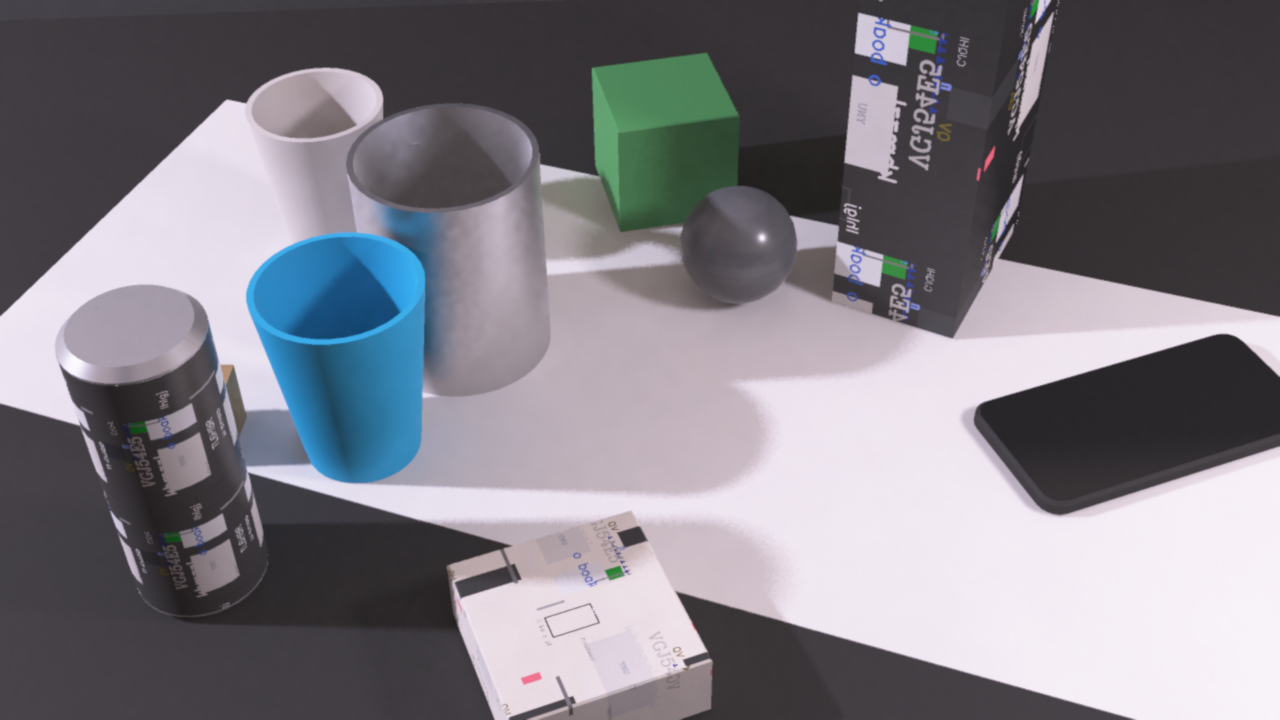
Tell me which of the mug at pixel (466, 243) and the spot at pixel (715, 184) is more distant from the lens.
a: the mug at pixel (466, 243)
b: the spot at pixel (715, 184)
b
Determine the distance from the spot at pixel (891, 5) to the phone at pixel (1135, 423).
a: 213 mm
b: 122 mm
a
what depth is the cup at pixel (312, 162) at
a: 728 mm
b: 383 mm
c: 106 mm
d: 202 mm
a
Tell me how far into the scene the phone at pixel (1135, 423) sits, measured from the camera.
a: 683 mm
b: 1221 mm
a
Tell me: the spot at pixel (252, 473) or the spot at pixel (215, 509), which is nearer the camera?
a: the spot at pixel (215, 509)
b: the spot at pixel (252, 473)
a
